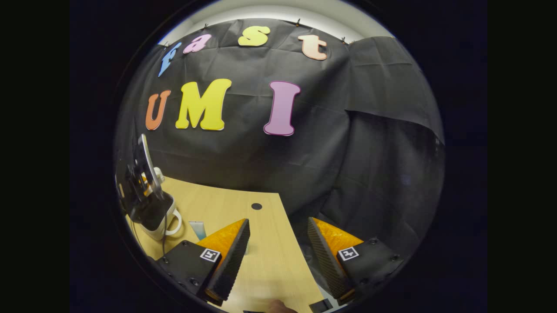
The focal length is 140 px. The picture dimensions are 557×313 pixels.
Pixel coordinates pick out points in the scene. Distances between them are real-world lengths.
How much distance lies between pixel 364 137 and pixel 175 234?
1088mm

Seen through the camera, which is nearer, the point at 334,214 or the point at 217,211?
the point at 217,211

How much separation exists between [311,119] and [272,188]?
503mm

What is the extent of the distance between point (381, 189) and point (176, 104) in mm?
1275

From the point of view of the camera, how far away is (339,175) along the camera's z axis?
88.7 centimetres

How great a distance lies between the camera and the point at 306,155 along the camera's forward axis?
800 millimetres

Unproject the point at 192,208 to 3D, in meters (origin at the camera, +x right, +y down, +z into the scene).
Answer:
(-0.377, 0.203, 0.549)

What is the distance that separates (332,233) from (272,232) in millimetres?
487

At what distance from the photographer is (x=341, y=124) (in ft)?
2.567

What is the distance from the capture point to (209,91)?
0.586 m

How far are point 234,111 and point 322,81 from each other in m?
0.548

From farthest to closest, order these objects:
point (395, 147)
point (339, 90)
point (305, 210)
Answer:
point (305, 210) → point (339, 90) → point (395, 147)

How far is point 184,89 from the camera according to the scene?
1.833ft

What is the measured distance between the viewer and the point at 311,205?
94.5 centimetres

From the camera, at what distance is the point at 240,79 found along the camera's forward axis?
1.923 feet

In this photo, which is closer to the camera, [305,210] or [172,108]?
[172,108]

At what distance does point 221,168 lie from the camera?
2.446ft

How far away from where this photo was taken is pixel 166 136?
0.623 m

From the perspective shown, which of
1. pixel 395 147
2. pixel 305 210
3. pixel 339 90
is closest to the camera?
pixel 395 147

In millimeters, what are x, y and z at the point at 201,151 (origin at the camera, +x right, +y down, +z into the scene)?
(-405, -113, 698)

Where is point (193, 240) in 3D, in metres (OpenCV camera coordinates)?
(-0.295, 0.287, 0.387)

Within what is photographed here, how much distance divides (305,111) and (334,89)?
0.288 m
